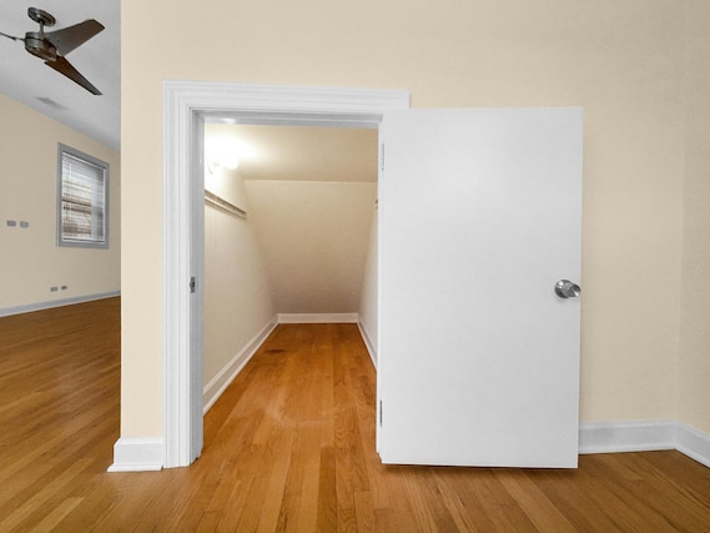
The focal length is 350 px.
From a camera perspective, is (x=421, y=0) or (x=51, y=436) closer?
(x=421, y=0)

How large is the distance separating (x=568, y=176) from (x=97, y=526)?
232cm

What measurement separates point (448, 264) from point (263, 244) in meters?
3.13

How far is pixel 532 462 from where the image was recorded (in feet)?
5.09

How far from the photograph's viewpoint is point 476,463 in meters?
1.56

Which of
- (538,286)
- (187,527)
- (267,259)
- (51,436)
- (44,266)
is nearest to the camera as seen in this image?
(187,527)

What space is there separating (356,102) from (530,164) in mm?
853

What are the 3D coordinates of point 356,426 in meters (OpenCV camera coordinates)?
(0.01, 0.94, 2.05)

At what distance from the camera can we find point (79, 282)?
22.0 ft

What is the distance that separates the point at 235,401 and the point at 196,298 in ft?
3.56

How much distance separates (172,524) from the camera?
129 centimetres

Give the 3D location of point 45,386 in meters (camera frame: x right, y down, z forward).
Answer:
(-2.28, 0.88, 2.67)

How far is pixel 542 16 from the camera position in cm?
165

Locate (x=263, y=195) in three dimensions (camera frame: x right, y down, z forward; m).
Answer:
(-0.99, -0.78, 3.85)

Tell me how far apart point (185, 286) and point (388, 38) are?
1505 millimetres

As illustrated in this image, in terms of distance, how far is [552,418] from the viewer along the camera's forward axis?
1.55 meters

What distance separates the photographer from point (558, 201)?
1526 mm

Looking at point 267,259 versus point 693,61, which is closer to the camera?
point 693,61

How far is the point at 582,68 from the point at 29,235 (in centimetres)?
730

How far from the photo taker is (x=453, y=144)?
1.55 meters

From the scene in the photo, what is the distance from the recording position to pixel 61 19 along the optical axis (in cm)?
295

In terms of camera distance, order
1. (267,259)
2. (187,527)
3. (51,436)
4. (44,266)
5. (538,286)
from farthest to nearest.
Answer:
(44,266) → (267,259) → (51,436) → (538,286) → (187,527)
